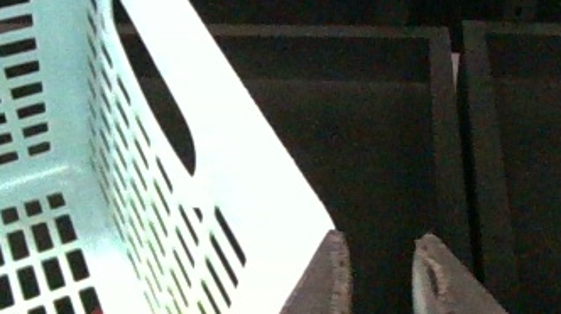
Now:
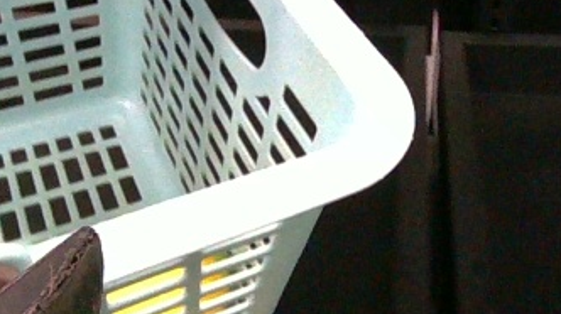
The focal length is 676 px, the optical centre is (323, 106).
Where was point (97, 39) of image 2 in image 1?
[41, 106]
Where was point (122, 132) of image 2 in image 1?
[71, 200]
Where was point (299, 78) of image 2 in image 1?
[227, 202]
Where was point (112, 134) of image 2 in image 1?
[60, 202]
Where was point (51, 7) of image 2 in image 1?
out of view
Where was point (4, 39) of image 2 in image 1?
out of view
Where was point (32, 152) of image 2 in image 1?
out of view
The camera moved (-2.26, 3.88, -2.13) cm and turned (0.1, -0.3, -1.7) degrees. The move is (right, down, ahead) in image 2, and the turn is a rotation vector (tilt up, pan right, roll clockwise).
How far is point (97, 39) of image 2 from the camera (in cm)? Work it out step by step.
Match in image 1: (41, 106)
Lens distortion: small
Without the rotation = (41, 106) rotated by (-0.1, 0.3, 1.7) degrees = (45, 99)
Parallax in y = 99 − 39 = 60 px
Pixels from centre = 99 − 106 = -7 px
Depth = (focal length × move down − pixels from centre × move ahead) ÷ parallax = (676 × 3.88 − (-7) × (-2.13)) ÷ 60 = (2622.88 − 14.91) ÷ 60 = 2607.97 ÷ 60 = 43.5 cm
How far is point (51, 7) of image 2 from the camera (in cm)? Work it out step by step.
Match in image 1: out of view, so can't triangulate
Depth ≈ 40.6 cm
